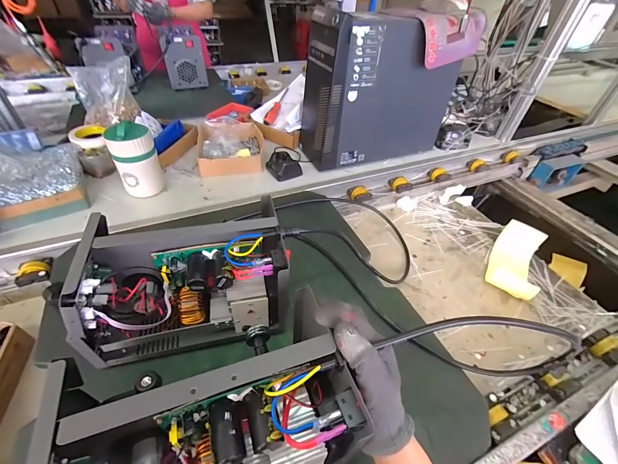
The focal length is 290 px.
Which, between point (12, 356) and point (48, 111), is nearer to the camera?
point (12, 356)

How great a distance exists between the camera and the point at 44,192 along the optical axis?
24.36 inches

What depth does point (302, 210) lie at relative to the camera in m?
0.709

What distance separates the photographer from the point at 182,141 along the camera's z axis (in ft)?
2.924

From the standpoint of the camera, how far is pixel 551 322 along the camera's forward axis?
63.6cm

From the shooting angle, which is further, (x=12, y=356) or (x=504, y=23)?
(x=504, y=23)

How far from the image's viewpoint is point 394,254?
74.4 cm

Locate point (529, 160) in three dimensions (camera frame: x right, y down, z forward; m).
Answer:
(0.824, -0.267, 1.107)

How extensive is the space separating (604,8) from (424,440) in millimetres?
1215

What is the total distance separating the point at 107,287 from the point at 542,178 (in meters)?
1.363

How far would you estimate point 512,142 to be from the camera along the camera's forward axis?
3.586 ft

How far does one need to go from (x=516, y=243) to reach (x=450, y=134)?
42.9 centimetres

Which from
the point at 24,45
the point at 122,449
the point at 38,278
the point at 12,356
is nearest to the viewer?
the point at 122,449

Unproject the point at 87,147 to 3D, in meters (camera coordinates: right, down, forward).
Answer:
(-0.610, -0.233, 0.785)

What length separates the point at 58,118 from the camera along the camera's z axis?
1.246m

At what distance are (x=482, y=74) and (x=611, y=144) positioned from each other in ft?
2.179

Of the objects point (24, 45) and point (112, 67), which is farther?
point (24, 45)

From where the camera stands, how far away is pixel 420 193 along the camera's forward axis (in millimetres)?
943

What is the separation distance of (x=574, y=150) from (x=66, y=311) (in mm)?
1655

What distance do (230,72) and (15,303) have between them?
4.897 feet

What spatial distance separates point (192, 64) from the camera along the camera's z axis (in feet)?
4.030

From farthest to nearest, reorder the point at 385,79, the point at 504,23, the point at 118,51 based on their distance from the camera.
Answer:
the point at 118,51 → the point at 504,23 → the point at 385,79

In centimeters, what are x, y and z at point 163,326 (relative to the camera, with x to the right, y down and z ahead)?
(-22.2, 14.4, 44.1)
